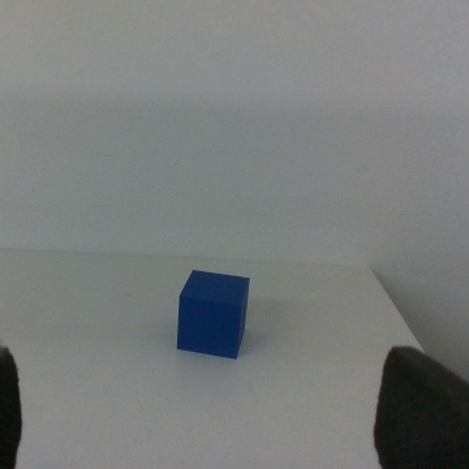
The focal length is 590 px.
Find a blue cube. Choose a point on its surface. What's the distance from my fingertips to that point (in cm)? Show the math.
Where the fingertips would meet: at (195, 396), depth ≈ 11.9 cm
Blue cube: at (213, 313), depth ≈ 46.0 cm
Forward = object depth - fingertip depth = 46.0 - 11.9 = 34.1 cm
Right of the fingertips ≈ 3.5 cm
Down from the fingertips ≈ 2.7 cm
Total distance = √(forward² + right² + down²) = √(34.1² + 3.5² + 2.7²) = 34.4 cm
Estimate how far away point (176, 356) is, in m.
0.478
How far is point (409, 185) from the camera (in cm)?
61.7
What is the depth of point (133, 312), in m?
0.543
